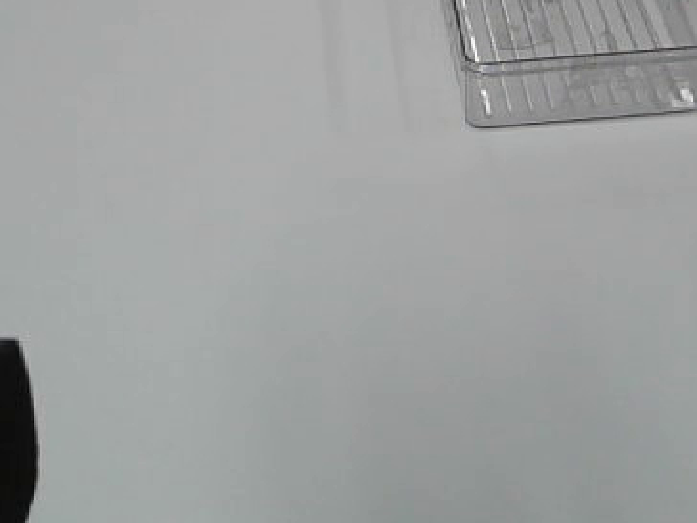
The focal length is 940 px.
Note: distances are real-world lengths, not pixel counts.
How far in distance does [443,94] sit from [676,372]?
0.596ft

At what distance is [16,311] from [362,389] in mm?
155

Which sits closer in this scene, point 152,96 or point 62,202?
point 62,202

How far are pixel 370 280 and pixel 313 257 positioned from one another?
0.029 meters

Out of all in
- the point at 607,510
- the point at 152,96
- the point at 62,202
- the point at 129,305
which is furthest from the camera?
the point at 152,96

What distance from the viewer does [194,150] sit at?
468mm

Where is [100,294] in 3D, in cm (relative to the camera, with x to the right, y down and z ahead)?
(-10.8, 1.4, 42.4)

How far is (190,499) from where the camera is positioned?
1.221 feet

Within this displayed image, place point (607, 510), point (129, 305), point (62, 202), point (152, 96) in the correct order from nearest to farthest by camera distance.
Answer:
point (607, 510), point (129, 305), point (62, 202), point (152, 96)

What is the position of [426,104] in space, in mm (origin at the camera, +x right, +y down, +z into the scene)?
(40, -81, 480)

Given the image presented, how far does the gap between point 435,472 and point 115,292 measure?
0.523 feet

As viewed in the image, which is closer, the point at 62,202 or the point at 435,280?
the point at 435,280

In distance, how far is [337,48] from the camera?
50.5 centimetres

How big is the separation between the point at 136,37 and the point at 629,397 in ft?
1.040

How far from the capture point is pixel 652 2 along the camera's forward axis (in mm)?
518

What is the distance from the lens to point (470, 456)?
376 mm

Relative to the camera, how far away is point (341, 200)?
1.469 ft

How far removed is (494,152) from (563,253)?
0.066 meters

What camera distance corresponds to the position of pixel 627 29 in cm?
50.6

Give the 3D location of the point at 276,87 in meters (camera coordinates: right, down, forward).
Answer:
(-0.038, -0.091, 0.490)

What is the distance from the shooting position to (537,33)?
50.7 centimetres

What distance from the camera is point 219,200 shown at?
1.477 feet

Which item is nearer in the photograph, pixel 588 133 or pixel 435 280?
pixel 435 280
